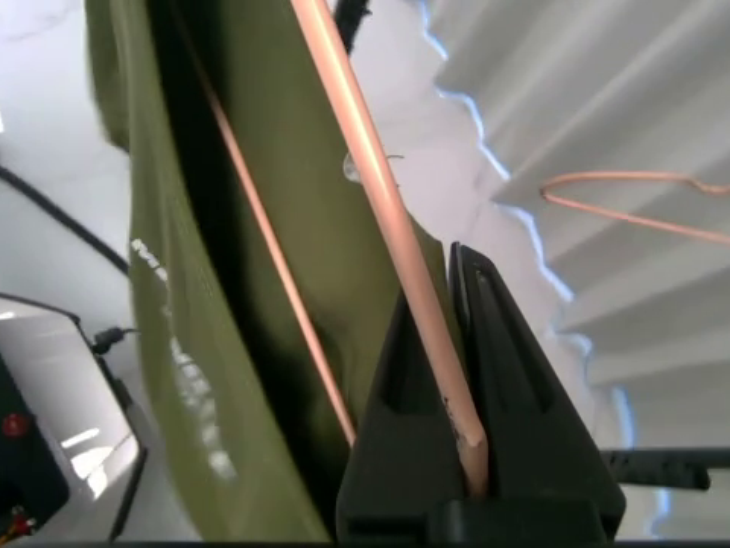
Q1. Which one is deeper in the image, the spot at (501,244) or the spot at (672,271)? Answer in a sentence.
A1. I'd go with the spot at (501,244).

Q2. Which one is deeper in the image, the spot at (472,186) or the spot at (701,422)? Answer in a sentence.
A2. I'd go with the spot at (472,186).

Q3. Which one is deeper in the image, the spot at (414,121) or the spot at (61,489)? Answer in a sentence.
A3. I'd go with the spot at (414,121).

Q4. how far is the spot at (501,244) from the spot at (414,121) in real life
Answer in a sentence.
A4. They're about 0.44 meters apart.

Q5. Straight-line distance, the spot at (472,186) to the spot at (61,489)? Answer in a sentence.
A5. I get 1.15 meters.

